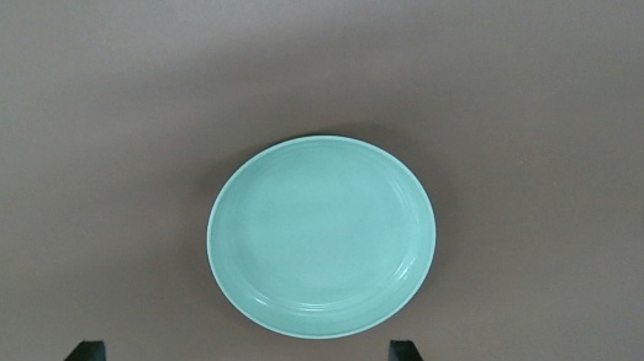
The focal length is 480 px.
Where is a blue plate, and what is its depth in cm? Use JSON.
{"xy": [322, 232], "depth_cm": 43.2}
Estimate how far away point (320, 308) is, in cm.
45.3
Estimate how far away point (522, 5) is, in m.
0.372
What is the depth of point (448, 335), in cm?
47.7
